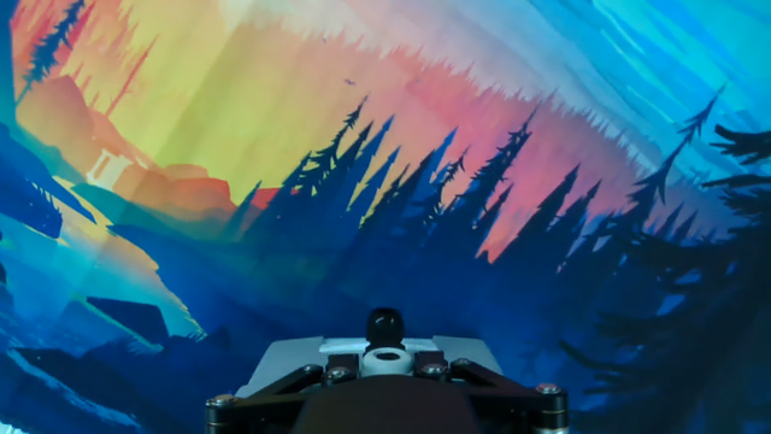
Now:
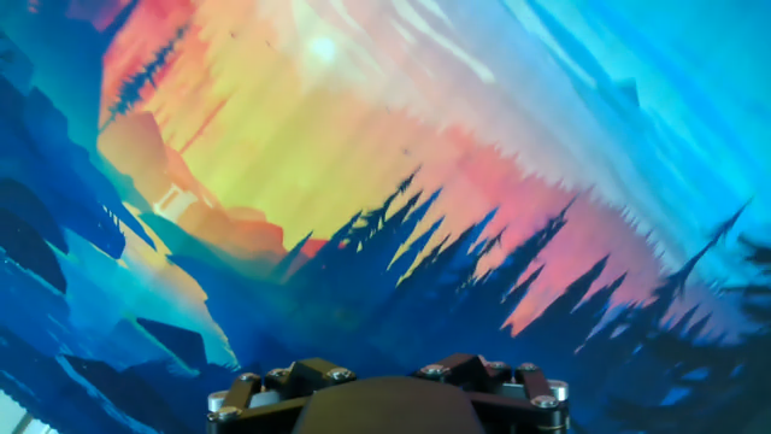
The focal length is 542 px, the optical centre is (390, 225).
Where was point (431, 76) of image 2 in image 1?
out of view
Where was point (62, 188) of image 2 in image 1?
out of view
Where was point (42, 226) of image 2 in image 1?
out of view
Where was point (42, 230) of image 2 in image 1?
out of view
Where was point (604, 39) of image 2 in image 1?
out of view
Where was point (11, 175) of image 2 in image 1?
out of view
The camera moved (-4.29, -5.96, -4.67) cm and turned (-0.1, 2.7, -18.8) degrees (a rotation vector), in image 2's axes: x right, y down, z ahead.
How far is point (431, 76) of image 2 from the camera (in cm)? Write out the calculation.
Match in image 1: out of view, so can't triangulate
Depth by eye ≈ 43.8 cm
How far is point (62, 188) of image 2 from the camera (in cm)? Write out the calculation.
Match in image 1: out of view, so can't triangulate
Depth by eye ≈ 43.9 cm
